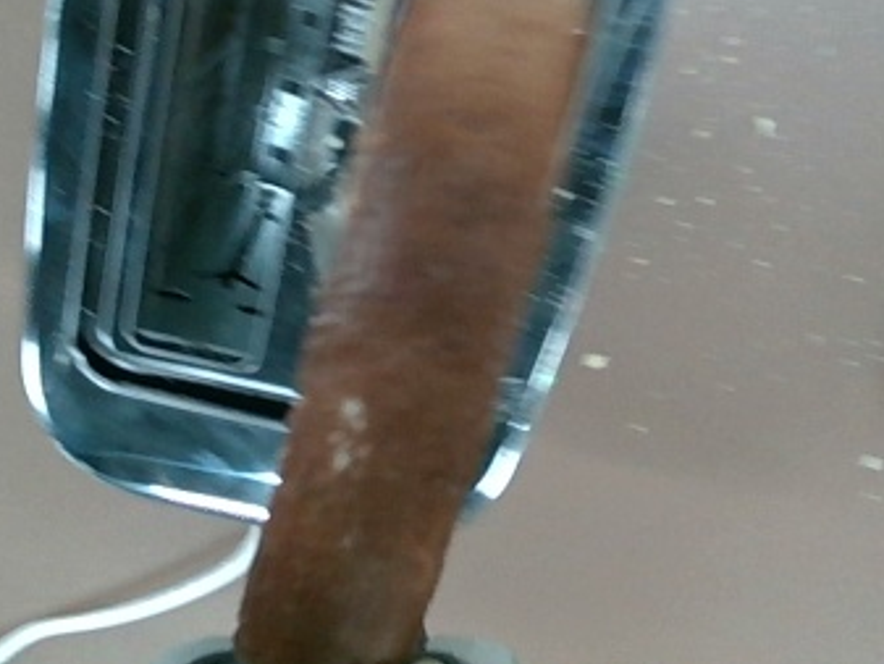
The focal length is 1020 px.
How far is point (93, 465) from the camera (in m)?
0.297
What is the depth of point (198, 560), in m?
0.533
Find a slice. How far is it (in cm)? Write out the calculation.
Position in the image: (444, 332)
Edges: (328, 262), (523, 313)
Size in pixels = √((523 − 328)² + (313 − 262)²) = 202 px
True size ≈ 1.8 cm
Distance = focal length × true size / size in pixels = 1020 × 1.8 / 202 = 9.1 cm
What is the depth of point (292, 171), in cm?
26.4
